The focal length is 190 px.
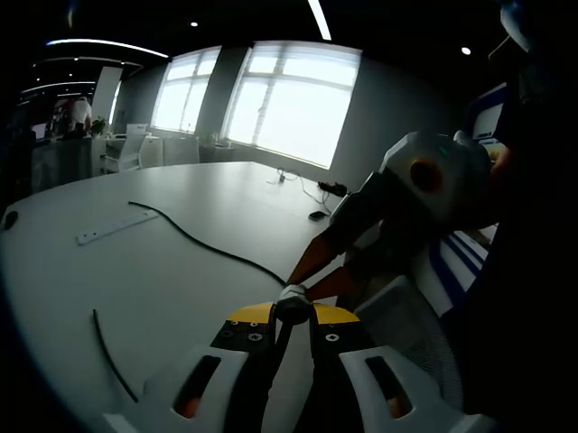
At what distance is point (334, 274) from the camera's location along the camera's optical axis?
0.479 ft

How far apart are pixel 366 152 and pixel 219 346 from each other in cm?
239.4

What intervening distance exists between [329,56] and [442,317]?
3.017m

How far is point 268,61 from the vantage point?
2259 mm

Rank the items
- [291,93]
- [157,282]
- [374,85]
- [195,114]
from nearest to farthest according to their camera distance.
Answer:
[157,282], [374,85], [291,93], [195,114]

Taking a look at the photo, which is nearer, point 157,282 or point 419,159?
point 419,159

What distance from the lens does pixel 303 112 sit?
230.9 centimetres

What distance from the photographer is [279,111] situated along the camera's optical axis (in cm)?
242.0

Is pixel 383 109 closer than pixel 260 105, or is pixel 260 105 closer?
pixel 383 109

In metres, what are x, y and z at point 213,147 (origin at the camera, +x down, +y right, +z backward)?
(-0.993, -1.099, -2.378)

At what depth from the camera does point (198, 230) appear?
0.515 metres

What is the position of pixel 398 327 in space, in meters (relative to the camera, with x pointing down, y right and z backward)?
(0.173, 0.168, -0.231)

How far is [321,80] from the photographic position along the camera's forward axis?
6.864ft

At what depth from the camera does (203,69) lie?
8.640 feet

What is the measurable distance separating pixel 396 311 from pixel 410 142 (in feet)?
0.881

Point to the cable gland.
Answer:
(292, 305)

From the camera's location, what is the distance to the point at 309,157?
2.442m

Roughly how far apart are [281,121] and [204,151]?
1136 millimetres
